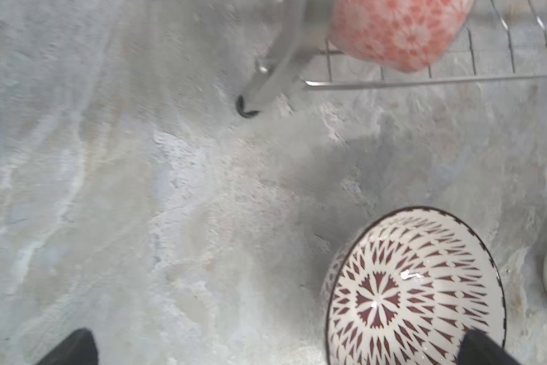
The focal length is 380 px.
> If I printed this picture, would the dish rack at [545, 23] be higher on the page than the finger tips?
Yes.
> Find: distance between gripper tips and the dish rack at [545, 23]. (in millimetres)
361 mm.
